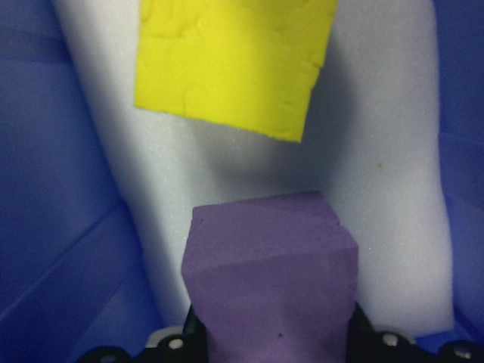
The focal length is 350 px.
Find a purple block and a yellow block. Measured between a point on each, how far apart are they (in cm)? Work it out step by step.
Purple block: at (269, 268), depth ~ 11.3 cm
Yellow block: at (237, 63), depth ~ 11.2 cm
Difference in the image plane ~ 6.7 cm
Depth difference = 11.3 - 11.2 = 0.1 cm
Straight-line distance = sqrt(difference in the image plane**2 + depth difference**2) = sqrt(6.7**2 + 0.1**2) = 6.7 cm
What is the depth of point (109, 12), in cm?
16.2
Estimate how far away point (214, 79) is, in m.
0.114
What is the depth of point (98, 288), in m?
0.153
